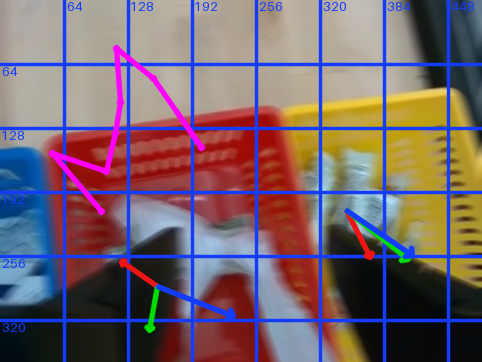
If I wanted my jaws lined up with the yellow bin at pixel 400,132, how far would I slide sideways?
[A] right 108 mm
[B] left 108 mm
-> A
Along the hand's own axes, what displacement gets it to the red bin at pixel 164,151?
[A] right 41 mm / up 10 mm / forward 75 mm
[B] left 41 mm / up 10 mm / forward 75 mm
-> B
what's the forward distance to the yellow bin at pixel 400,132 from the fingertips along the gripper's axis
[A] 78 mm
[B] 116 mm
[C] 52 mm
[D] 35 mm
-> B
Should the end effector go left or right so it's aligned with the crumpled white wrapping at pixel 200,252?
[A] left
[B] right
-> A
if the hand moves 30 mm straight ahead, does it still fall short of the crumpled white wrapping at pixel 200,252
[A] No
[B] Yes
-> B
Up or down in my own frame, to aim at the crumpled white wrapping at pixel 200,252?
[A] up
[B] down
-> B
